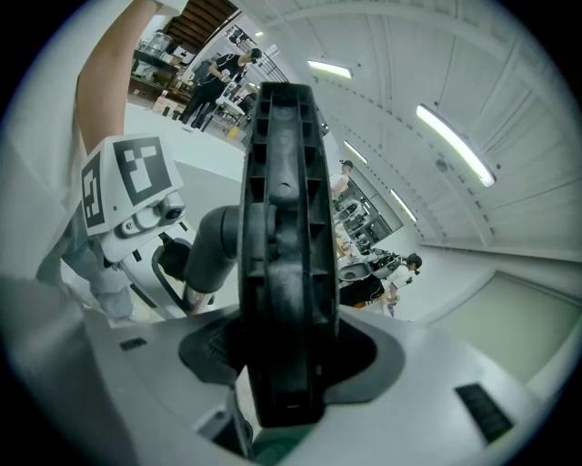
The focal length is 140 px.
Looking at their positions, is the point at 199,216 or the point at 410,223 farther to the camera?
the point at 410,223

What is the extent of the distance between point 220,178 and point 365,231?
17.637ft

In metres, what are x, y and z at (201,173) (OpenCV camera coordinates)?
(-0.621, -0.418, 0.797)

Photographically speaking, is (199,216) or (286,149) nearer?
(286,149)

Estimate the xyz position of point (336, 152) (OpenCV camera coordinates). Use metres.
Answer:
(2.023, -3.712, 5.529)

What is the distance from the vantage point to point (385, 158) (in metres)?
3.250

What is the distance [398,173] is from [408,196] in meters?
0.810

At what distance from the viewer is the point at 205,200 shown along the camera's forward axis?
102.6 cm

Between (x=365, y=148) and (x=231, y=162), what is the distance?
15.176 feet

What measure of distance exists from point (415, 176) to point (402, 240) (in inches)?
104.25

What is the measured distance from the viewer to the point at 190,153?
0.767m

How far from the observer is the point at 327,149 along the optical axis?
569.3 cm

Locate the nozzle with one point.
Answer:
(284, 228)

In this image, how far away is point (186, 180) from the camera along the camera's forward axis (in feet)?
2.540

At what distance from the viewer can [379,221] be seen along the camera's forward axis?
15.784 ft

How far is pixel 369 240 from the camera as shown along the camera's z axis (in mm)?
4952

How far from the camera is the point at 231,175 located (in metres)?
1.012

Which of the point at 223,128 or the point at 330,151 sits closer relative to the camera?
the point at 223,128
